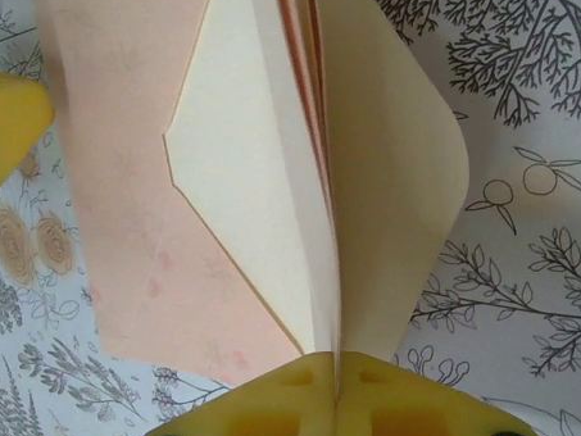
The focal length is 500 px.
Q: What is the depth value of the spot at (90, 39), in cm?
A: It's 17.6 centimeters away.
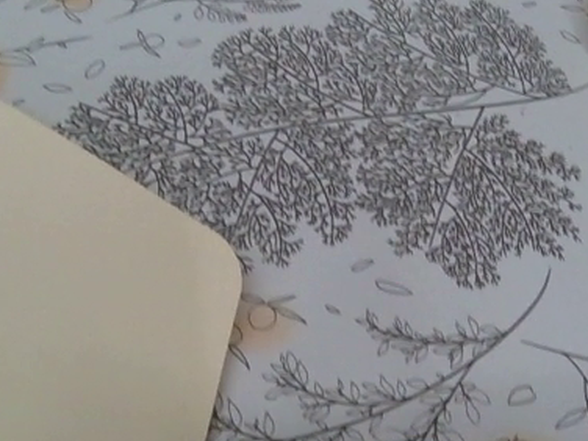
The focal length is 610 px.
Q: What is the depth value of the spot at (383, 24), in cm?
A: It's 20.0 centimeters away.
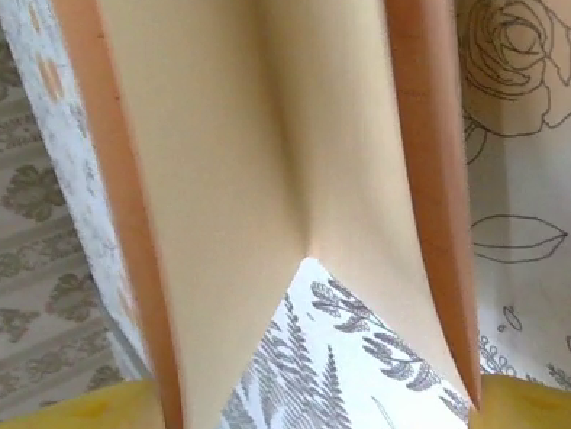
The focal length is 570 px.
Q: What is the depth value of the spot at (378, 278), in cm?
A: It's 9.5 centimeters away.
